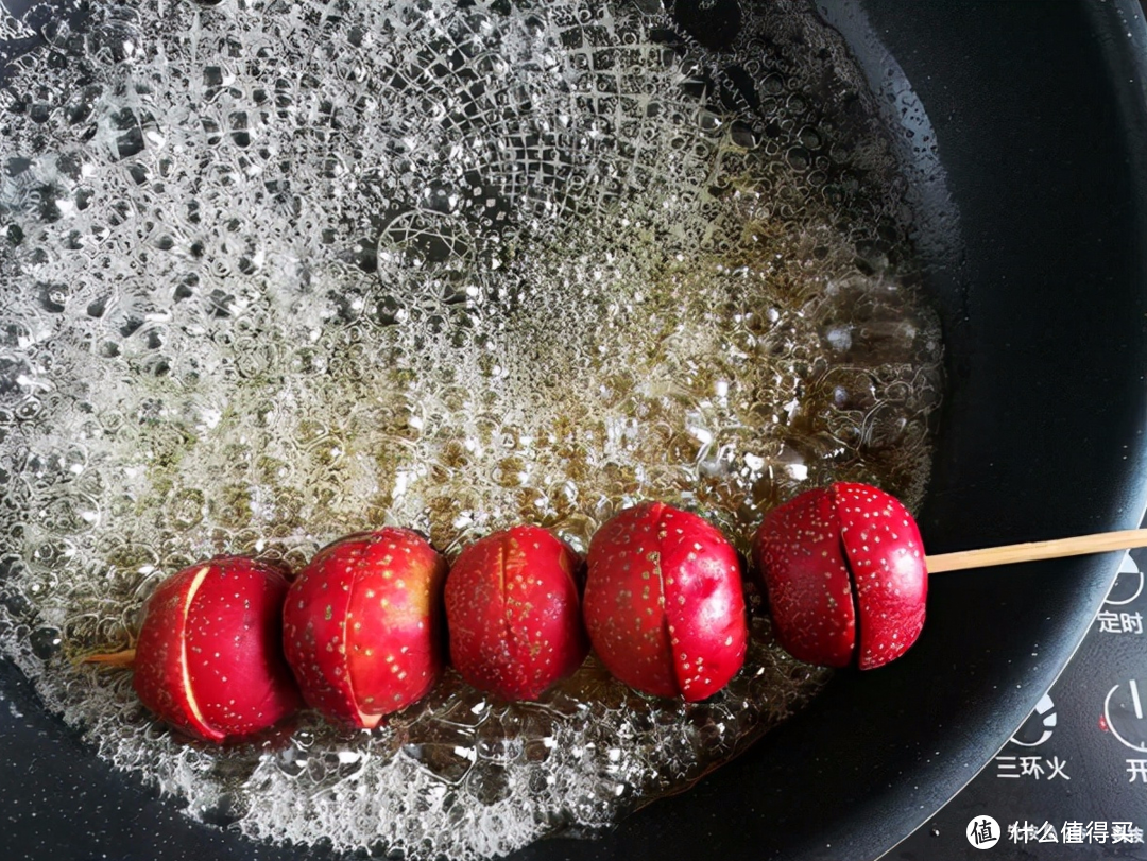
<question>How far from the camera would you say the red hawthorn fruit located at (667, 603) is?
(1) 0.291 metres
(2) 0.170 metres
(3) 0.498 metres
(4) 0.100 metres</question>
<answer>(2)</answer>
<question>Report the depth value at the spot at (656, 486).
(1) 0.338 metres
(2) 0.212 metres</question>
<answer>(2)</answer>
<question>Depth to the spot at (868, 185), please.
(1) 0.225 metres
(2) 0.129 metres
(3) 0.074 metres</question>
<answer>(1)</answer>
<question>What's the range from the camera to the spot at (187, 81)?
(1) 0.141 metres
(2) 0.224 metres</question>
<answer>(2)</answer>
